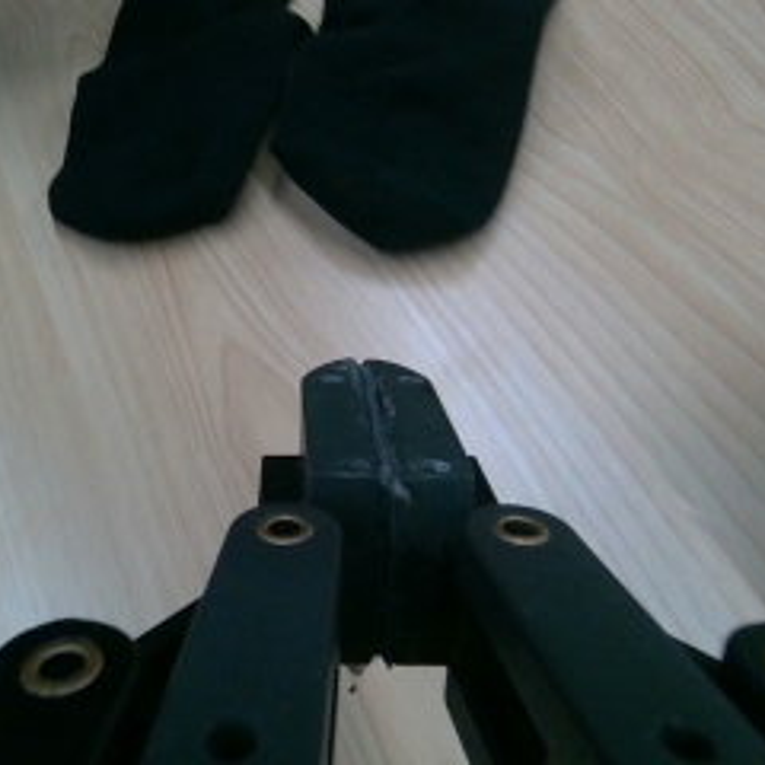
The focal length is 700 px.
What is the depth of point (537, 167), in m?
0.222
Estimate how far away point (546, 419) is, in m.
0.183
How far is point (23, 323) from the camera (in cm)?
22.5
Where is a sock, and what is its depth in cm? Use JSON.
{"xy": [396, 135], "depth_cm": 22.5}
